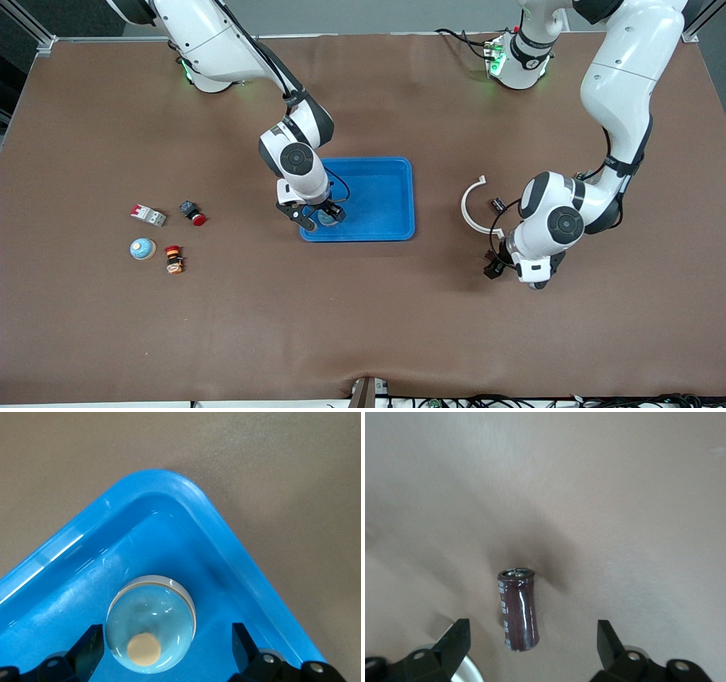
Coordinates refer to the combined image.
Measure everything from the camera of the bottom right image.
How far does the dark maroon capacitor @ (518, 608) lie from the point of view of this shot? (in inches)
~6.5 in
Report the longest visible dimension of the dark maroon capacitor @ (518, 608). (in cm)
~6.5 cm
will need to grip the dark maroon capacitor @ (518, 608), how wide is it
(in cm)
~2.5 cm
